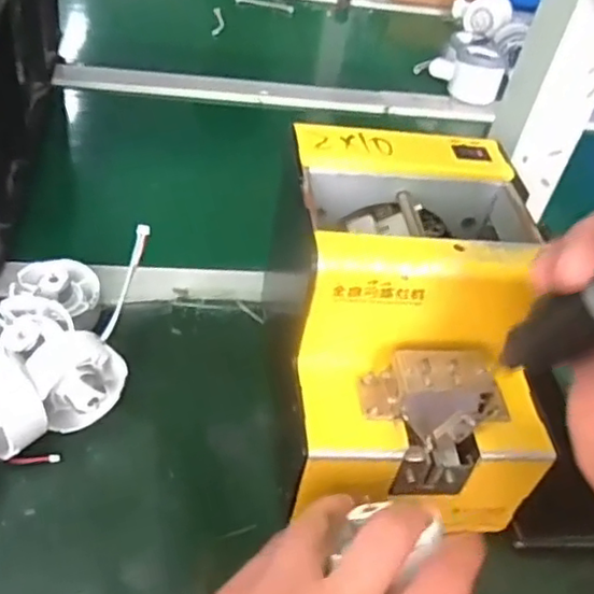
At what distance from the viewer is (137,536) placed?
0.337 meters

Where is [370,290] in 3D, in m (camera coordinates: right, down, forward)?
(0.034, -0.003, 0.312)

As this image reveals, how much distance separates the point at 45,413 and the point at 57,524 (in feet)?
0.189

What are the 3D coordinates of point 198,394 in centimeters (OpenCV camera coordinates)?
(-6.1, 6.0, 41.3)

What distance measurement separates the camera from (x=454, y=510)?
35.0 centimetres

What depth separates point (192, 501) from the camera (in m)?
0.354

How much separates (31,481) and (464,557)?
0.232m

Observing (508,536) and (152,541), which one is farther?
(508,536)

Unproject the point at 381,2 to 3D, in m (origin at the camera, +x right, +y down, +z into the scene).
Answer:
(0.129, -0.451, 1.048)

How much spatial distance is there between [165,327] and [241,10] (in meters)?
0.737

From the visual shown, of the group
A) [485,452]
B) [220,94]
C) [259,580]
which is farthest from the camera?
[220,94]

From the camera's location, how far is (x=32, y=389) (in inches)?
13.91

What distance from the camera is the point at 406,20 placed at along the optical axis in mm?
1064

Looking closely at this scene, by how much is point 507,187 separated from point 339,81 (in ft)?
2.636

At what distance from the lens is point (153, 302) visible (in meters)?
0.459

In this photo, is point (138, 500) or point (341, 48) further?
point (341, 48)

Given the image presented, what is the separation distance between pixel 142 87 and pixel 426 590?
2.096 ft

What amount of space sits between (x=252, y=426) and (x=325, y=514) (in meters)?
0.131

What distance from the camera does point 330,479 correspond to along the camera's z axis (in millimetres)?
315

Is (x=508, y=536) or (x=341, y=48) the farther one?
(x=341, y=48)

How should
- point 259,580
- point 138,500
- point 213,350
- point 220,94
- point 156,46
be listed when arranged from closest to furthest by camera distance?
point 259,580 < point 138,500 < point 213,350 < point 220,94 < point 156,46

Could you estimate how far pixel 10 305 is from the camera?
1.347 ft

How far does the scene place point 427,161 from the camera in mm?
381
